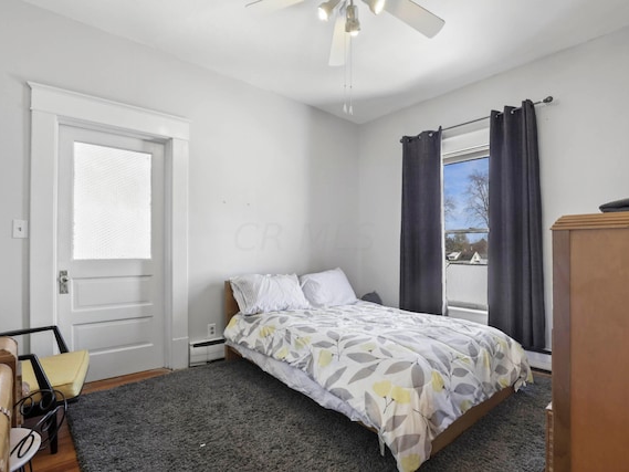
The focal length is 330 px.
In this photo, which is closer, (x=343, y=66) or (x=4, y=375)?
(x=4, y=375)

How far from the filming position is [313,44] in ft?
8.51

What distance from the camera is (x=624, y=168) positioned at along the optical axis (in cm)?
242

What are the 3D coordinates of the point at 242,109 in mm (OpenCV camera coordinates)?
(-711, -1240, 3197)

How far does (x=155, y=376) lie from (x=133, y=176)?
5.37ft

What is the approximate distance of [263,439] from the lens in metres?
1.72

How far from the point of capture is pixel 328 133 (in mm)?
3950

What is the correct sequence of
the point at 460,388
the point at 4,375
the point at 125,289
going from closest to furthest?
1. the point at 4,375
2. the point at 460,388
3. the point at 125,289

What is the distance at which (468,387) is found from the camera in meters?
1.73

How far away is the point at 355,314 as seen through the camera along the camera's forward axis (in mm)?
2723

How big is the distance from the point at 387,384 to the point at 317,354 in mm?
514

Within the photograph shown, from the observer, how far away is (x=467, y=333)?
83.0 inches

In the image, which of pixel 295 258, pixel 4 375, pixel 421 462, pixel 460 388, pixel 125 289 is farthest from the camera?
pixel 295 258

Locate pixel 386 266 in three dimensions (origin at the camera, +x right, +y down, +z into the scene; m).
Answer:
(0.85, 0.37, 3.90)

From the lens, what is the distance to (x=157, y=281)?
9.12 feet

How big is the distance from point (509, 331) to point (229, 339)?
2370 mm

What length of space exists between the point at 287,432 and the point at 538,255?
2.34 m

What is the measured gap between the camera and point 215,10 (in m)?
2.19

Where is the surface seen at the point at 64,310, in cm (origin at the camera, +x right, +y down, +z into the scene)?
(-183, 54, 234)

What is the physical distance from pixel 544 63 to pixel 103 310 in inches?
161

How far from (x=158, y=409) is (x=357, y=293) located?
267 centimetres

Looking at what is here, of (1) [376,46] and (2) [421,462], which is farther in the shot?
(1) [376,46]

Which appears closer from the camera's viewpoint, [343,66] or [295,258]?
[343,66]
